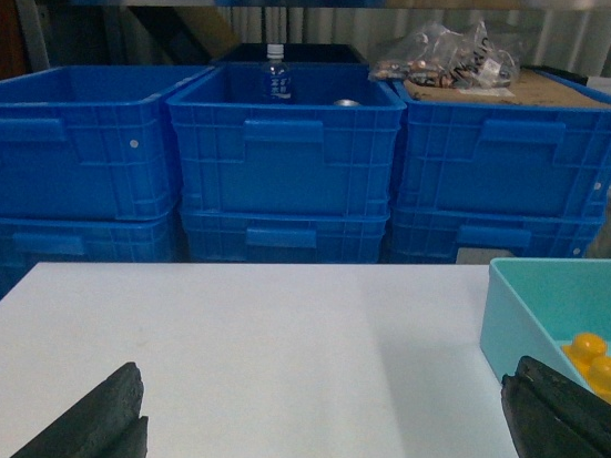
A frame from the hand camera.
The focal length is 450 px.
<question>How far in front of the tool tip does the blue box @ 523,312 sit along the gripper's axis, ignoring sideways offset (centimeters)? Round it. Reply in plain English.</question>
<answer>It's 23 centimetres.</answer>
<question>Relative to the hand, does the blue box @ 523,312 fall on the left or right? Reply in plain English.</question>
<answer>Pretty sure it's right.</answer>
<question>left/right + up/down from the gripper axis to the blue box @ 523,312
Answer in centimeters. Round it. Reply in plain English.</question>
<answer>Move the gripper 19 centimetres to the right and 15 centimetres down.</answer>
